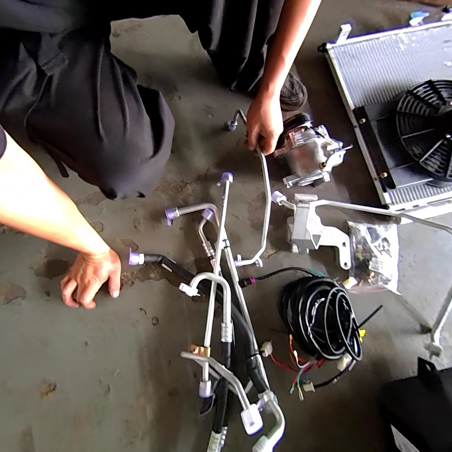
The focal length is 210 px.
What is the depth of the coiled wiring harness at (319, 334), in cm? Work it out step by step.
Opposite edges: (240, 280), (360, 360)
True size ≈ 32.4 cm
Size in the image = √((360 - 240)² + (360 - 280)²) = 144 px
Distance from the camera = focal length × true size / size in the image = 210 × 32.4 / 144 = 47.2 cm
